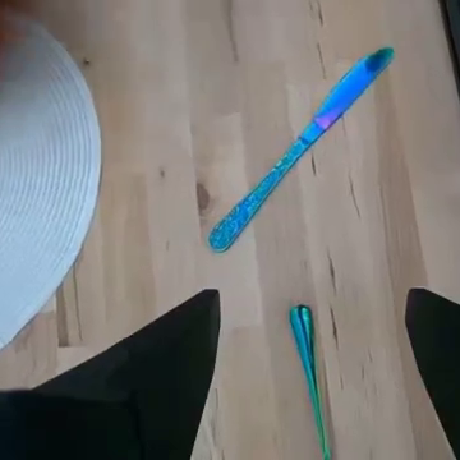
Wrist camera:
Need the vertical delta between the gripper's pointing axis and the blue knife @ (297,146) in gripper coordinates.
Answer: 2 mm up
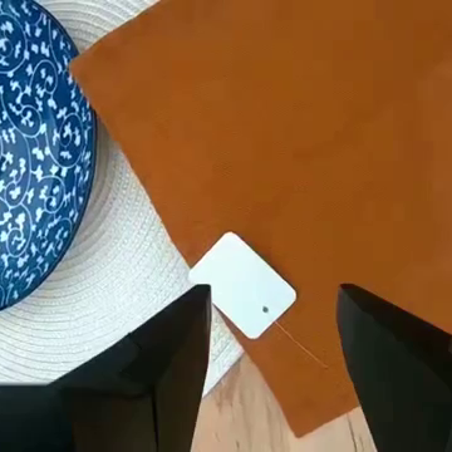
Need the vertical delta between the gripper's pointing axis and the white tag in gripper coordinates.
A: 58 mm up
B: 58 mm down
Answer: B
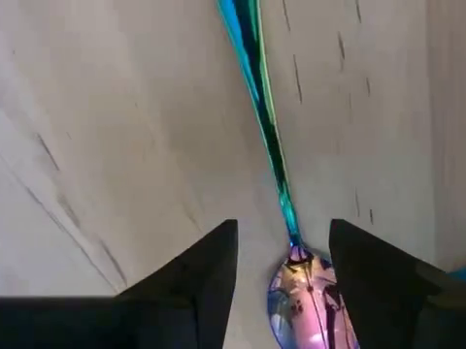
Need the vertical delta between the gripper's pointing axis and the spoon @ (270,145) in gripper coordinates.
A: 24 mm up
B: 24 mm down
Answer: A
